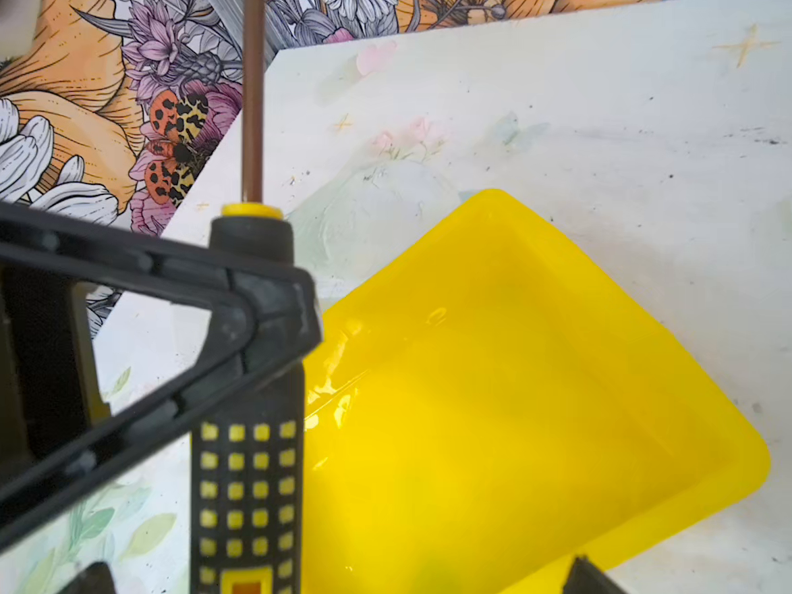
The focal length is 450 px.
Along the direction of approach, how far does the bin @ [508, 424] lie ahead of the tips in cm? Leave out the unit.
15.7
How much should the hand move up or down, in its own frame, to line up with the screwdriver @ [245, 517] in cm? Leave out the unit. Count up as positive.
1.4
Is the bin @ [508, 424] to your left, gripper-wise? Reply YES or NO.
NO
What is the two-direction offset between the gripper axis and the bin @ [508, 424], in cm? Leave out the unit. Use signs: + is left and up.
-10.0, -8.9
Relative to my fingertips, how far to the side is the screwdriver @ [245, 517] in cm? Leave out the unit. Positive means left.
1.9
